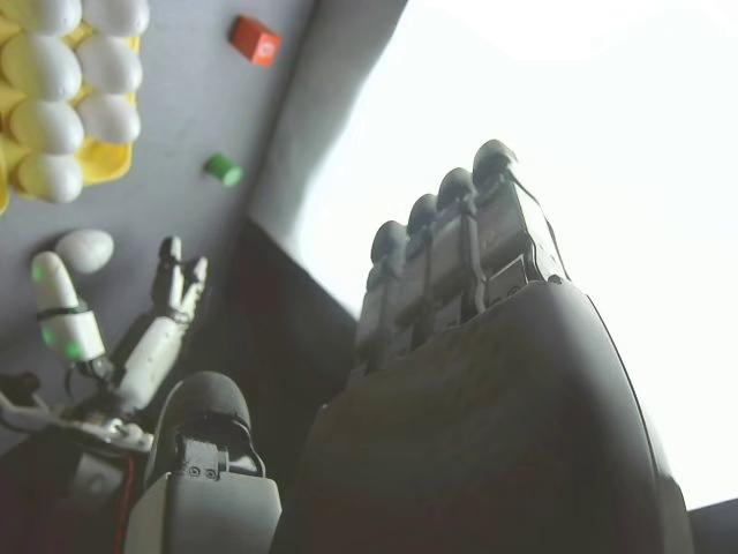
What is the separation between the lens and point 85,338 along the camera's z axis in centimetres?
34.3

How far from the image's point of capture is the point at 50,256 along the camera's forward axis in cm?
35.2

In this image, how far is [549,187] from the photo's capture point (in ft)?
1.551

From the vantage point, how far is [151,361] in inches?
15.50

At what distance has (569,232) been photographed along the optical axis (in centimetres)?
47.5
